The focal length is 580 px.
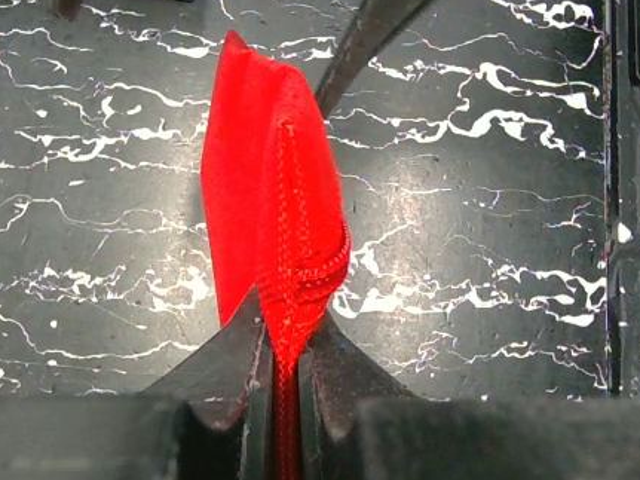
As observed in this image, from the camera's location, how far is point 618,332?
46.2 centimetres

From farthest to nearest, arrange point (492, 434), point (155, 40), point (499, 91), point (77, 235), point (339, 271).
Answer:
point (499, 91) > point (155, 40) > point (77, 235) > point (339, 271) > point (492, 434)

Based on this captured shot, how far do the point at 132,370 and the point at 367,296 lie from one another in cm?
17.7

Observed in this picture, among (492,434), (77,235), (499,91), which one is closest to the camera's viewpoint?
(492,434)

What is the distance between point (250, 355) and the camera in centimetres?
9.7

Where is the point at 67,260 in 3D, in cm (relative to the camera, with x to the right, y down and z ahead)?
(-18.1, 1.5, 41.0)

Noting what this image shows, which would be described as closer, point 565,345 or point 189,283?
point 189,283

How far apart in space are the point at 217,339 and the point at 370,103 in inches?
14.90

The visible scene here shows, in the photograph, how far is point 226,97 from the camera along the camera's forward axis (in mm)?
213

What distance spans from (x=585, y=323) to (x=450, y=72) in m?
0.22

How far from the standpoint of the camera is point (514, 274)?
45.5 centimetres

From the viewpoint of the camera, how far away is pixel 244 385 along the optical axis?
85 mm

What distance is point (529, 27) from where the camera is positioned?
487 millimetres

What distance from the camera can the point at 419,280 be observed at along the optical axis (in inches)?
17.48

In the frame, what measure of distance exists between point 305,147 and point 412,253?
0.35m

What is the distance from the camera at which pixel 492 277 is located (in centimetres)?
45.2

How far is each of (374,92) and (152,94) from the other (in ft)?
0.57

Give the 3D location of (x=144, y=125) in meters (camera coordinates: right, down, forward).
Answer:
(-0.132, -0.086, 0.431)

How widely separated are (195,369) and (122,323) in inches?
13.48

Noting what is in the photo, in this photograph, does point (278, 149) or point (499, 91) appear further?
point (499, 91)

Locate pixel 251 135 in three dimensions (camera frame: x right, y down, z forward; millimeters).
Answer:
(-21, -31, 174)

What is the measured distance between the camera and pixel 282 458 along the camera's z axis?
98mm

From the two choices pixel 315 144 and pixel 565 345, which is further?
pixel 565 345
